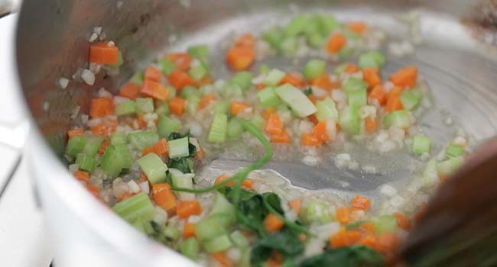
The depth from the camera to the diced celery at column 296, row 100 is 0.451 m.
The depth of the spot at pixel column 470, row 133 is 0.454 m.
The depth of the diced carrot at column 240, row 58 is 0.477 m.
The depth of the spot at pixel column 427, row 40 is 0.490 m.
